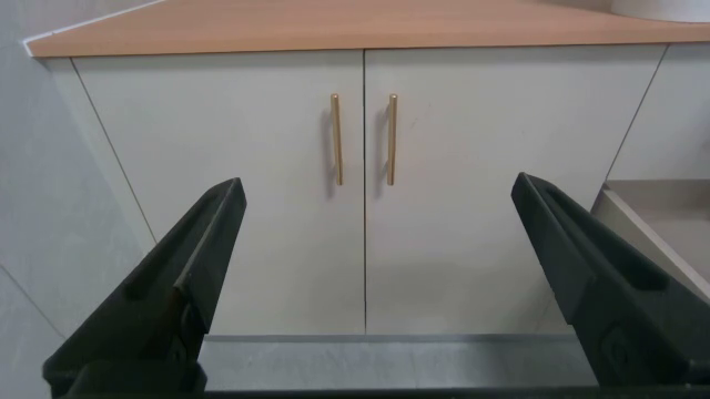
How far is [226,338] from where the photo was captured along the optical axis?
3.123ft

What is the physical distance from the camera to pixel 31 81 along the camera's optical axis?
1.573 ft

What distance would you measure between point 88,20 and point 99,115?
168 millimetres

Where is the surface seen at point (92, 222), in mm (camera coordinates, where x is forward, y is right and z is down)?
(577, -421, 30)

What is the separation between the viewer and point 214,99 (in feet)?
1.69

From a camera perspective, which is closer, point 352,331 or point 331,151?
point 331,151

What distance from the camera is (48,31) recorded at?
1.649 feet

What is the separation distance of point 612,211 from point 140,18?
2.826ft

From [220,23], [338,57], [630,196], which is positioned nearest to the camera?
[338,57]

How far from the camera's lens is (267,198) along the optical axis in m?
0.62

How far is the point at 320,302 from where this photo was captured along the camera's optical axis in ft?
2.60

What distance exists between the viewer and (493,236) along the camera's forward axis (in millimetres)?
675

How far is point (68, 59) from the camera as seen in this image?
1.598ft

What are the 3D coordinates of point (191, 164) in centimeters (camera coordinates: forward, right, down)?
(58.1, -26.2, -6.3)

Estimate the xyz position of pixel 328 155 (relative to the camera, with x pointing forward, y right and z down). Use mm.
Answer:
(569, -41, -75)

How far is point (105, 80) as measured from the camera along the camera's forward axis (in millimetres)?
500

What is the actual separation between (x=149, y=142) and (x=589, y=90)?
2.138 feet

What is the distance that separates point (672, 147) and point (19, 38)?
37.25 inches

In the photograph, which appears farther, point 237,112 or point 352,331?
point 352,331

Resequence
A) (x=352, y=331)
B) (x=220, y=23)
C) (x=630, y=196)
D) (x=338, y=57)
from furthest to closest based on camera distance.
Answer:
(x=352, y=331)
(x=630, y=196)
(x=220, y=23)
(x=338, y=57)

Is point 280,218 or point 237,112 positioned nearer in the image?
point 237,112

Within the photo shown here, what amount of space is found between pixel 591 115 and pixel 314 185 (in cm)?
43.2

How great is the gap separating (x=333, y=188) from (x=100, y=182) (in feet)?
1.25
